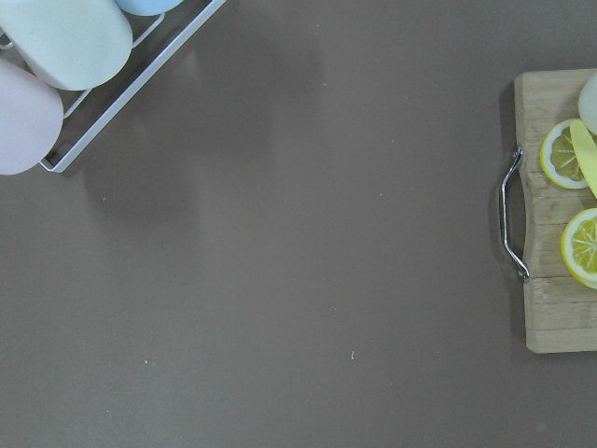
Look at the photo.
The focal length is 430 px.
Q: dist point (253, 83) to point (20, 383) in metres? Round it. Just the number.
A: 0.35
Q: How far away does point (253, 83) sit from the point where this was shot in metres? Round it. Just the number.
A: 0.39
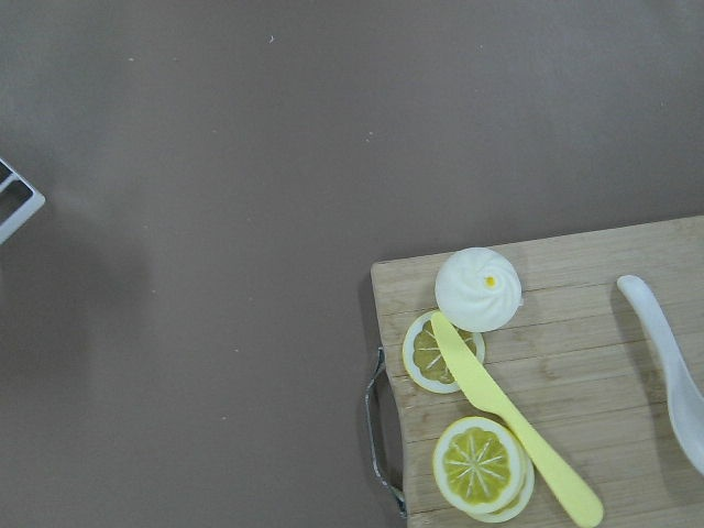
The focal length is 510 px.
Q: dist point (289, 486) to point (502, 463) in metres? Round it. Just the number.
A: 0.14
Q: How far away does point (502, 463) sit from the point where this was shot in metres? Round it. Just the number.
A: 0.33
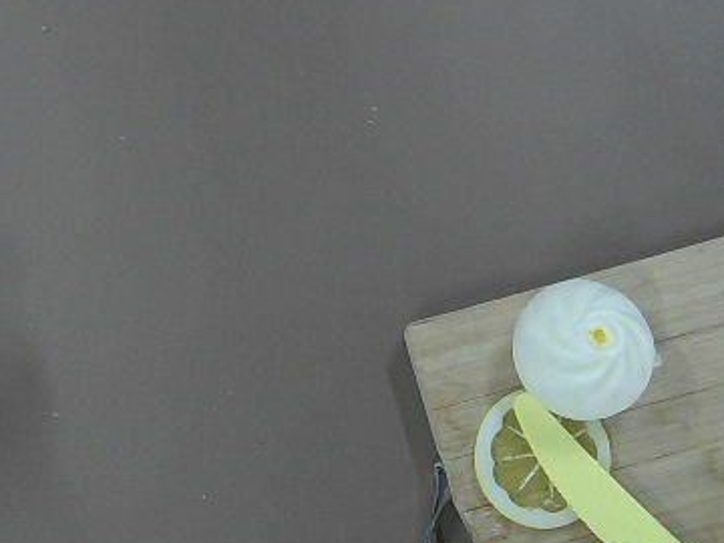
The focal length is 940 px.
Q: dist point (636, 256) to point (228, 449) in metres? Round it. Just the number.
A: 0.21
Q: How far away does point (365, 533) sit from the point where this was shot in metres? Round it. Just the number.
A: 0.42
